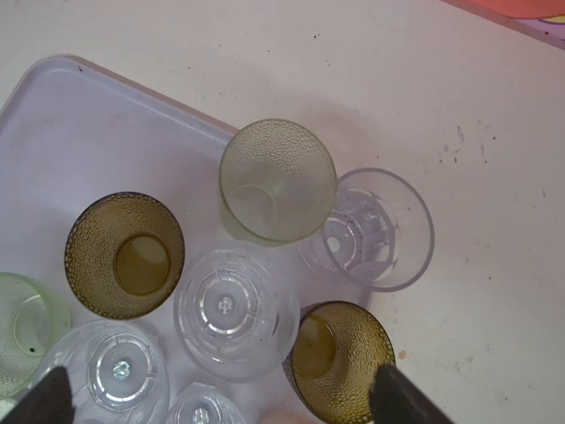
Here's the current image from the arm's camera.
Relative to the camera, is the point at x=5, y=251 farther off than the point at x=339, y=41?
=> no
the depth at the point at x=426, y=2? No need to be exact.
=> 462 millimetres
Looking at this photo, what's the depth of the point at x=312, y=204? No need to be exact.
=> 251 millimetres
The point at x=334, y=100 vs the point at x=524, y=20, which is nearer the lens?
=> the point at x=334, y=100
